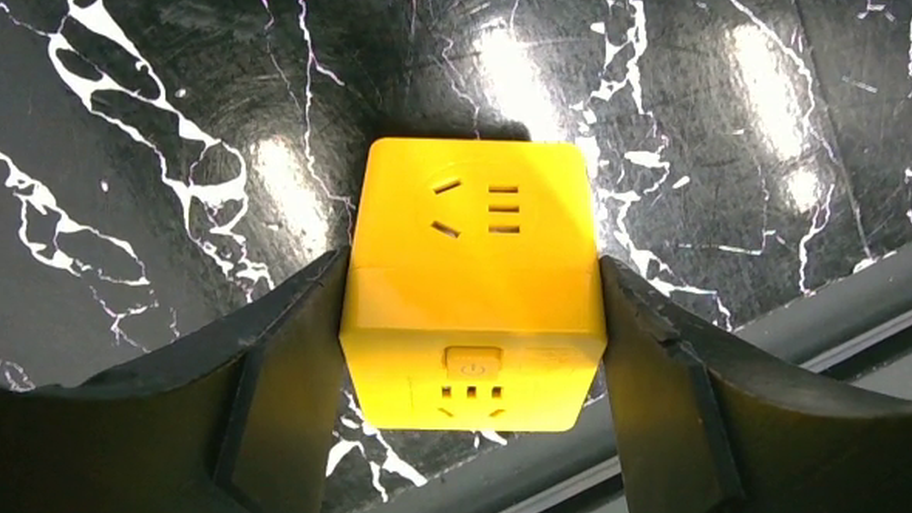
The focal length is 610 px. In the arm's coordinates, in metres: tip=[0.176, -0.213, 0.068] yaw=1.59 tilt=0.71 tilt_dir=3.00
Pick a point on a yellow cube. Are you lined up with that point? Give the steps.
Yellow cube: at (475, 221)
Spot straight below the gripper: (476, 273)
Error right in the picture ≈ -0.001 m
Error up in the picture ≈ 0.013 m
Picture right, in the arm's axes = (cos(yaw), sin(yaw)) = (cos(1.59), sin(1.59)) = (-0.019, 1.000)
Picture up, in the arm's axes = (-sin(yaw), cos(yaw)) = (-1.000, -0.019)
Move = error right * picture right + error up * picture up = -0.001 * (-0.019, 1.000) + 0.013 * (-1.000, -0.019) = (-0.013, -0.001) m
New position = tip + move = (0.176, -0.213) + (-0.013, -0.001) = (0.163, -0.214) m
Distance to move = sqrt((-0.013)^2 + (-0.001)^2) = 0.013 m
Lined up (within 0.02 m)? 0.013 < 0.02, so yes
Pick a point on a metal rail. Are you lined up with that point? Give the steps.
Metal rail: at (854, 331)
Spot straight below the gripper: (476, 273)
Error right in the picture ≈ 0.162 m
Error up in the picture ≈ -0.049 m
Picture right, in the arm's axes = (cos(yaw), sin(yaw)) = (cos(1.59), sin(1.59)) = (-0.019, 1.000)
Picture up, in the arm's axes = (-sin(yaw), cos(yaw)) = (-1.000, -0.019)
Move = error right * picture right + error up * picture up = 0.162 * (-0.019, 1.000) + (-0.049) * (-1.000, -0.019) = (0.046, 0.163) m
New position = tip + move = (0.176, -0.213) + (0.046, 0.163) = (0.222, -0.050) m
Distance to move = sqrt(0.046^2 + 0.163^2) = 0.169 m
Lined up (within 0.02 m)? 0.169 >= 0.02, so no
